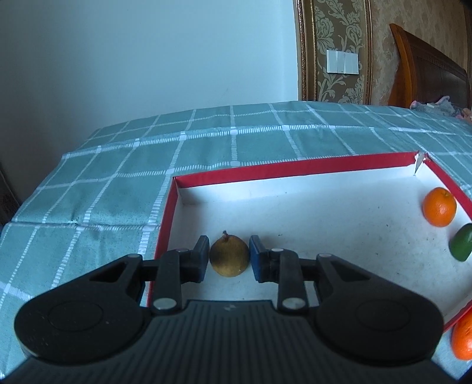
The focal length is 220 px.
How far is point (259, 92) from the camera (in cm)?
73.6
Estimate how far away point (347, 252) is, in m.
0.158
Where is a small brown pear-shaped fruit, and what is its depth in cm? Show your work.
Position in the image: (229, 260)
Endpoints: (213, 243), (245, 269)
Apparent size = √((245 − 213)² + (269 − 243)²) = 41 px
Physical size ≈ 2.9 cm
Depth = focal length × physical size / apparent size = 220 × 2.9 / 41 = 15.6 cm
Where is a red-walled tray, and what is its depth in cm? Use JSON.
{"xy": [295, 168], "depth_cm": 21.6}
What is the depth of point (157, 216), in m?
0.222
